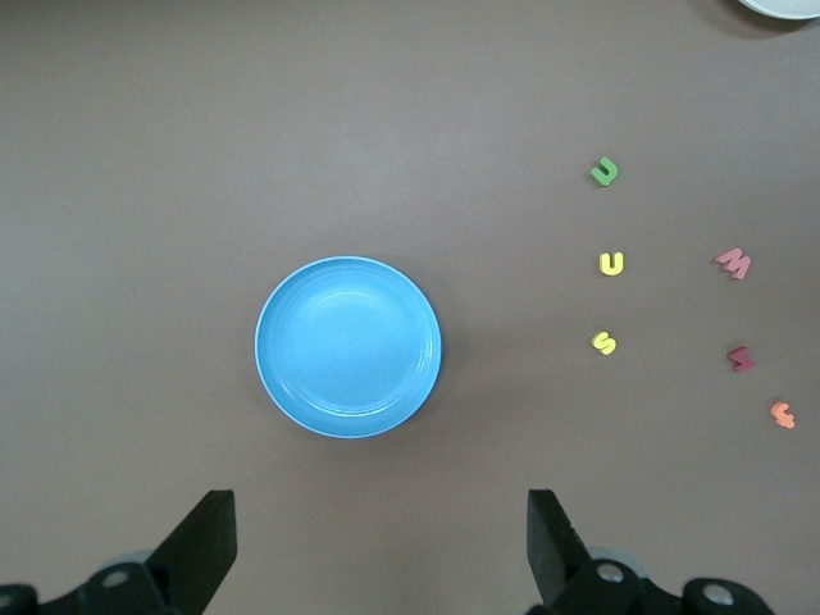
Depth estimate for the blue plate, please. Measure in centimetres. Leave out the unit.

54.3

is the blue plate thinner than 10 centimeters across
Yes or no?

No.

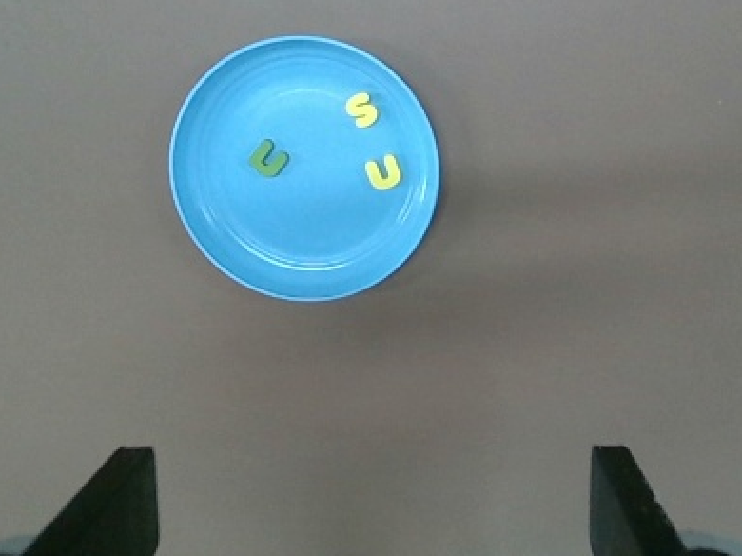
Depth estimate for the blue plate, please. Measure in centimetres. Leave out the unit.

55.7

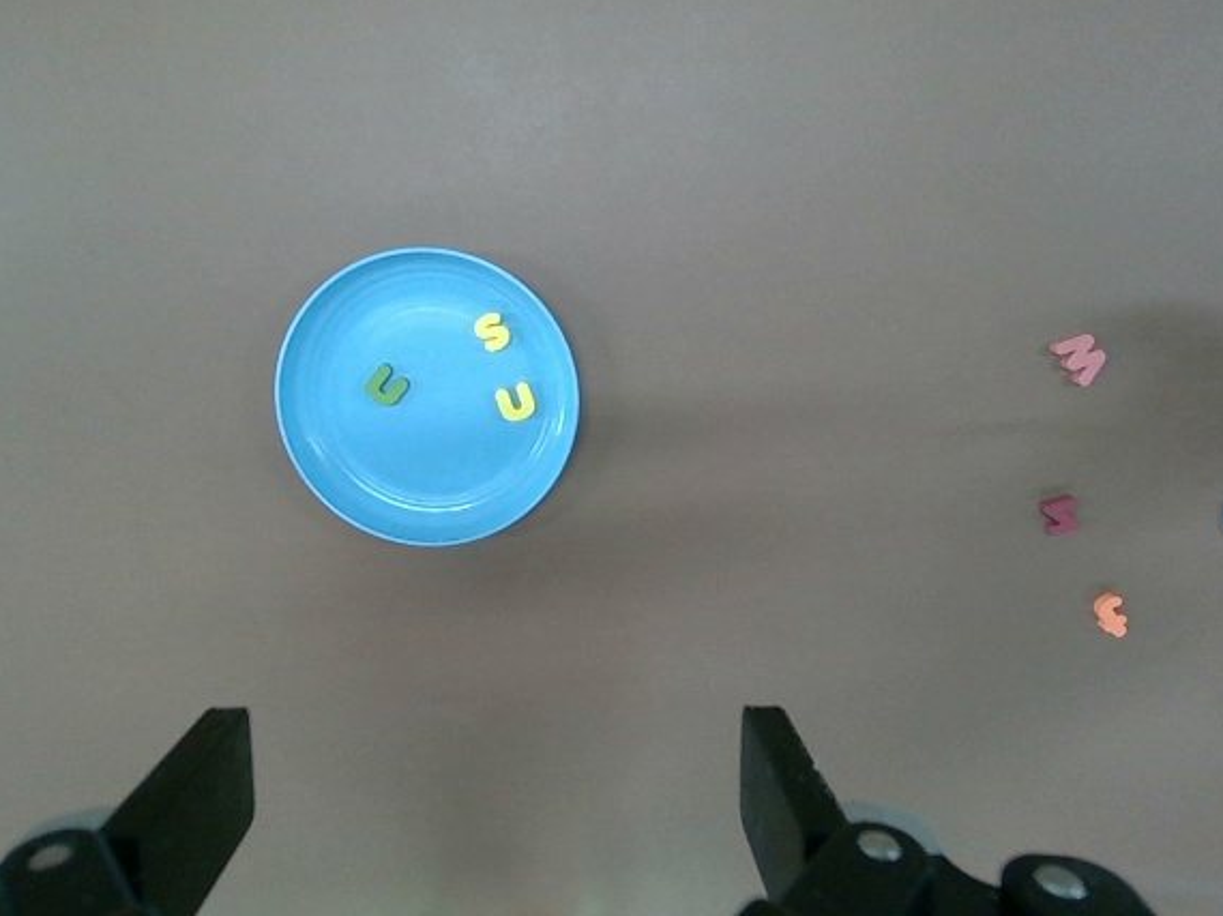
Depth estimate for the blue plate, please. Measure in centimetres. Leave out the unit.

55.5

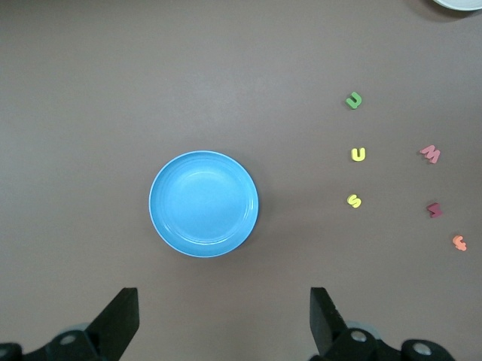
Depth estimate for the blue plate, please. Measure in centimetres. Leave out the unit.

54.3

